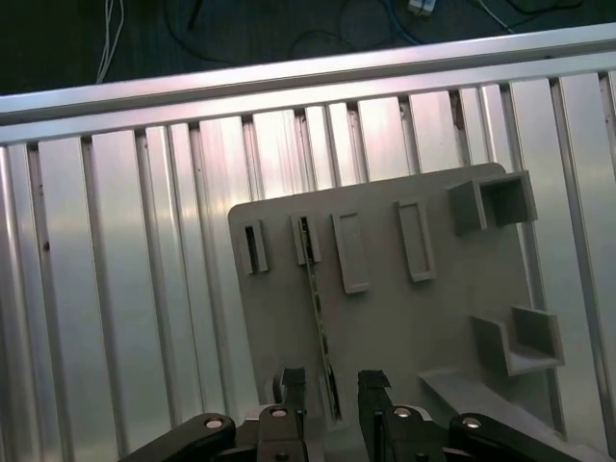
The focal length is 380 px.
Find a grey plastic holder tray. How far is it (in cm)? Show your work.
Pixel: (420, 276)
Edges: (248, 332), (527, 287)
Span in pixels = sqrt((527 - 248)**2 + (332 - 287)**2) = 283 px
Real span ~ 20.4 cm
Distance = focal length * real span / span in pixels = 380 * 20.4 / 283 = 27.4 cm
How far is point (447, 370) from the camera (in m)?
0.27
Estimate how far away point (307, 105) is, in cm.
28.6
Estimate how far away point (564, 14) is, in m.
1.16
